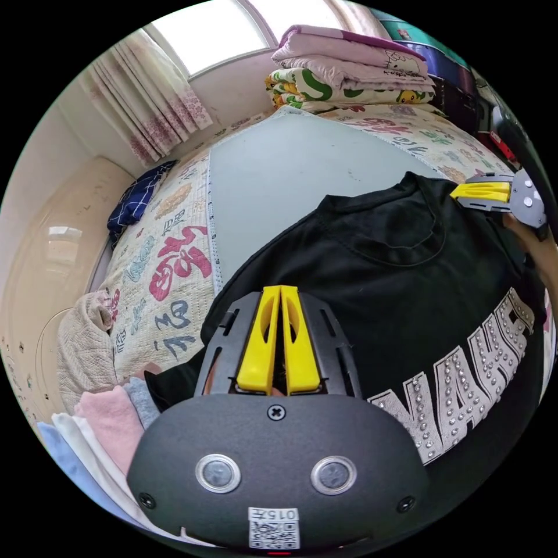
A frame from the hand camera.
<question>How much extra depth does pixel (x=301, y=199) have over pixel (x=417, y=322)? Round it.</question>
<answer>0.12 m.</answer>
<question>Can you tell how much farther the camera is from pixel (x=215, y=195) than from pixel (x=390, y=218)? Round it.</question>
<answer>0.18 m.</answer>
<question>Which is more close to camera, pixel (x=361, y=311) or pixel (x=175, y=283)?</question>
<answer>Pixel (x=361, y=311).</answer>
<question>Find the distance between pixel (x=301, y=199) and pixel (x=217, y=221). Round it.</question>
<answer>0.17 m.</answer>
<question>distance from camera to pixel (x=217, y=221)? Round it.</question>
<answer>0.30 m.</answer>
